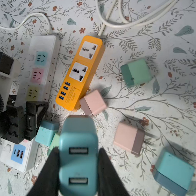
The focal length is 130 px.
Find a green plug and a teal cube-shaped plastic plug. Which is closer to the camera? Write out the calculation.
Green plug: at (135, 72), depth ≈ 24.6 cm
Teal cube-shaped plastic plug: at (78, 148), depth ≈ 8.4 cm
Compare the depths: 8.4 < 24.6
Answer: teal cube-shaped plastic plug
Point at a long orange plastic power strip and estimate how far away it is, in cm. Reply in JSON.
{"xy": [80, 72], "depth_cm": 28.1}
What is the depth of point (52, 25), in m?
0.380
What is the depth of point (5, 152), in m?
0.300
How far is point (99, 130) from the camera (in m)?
0.270
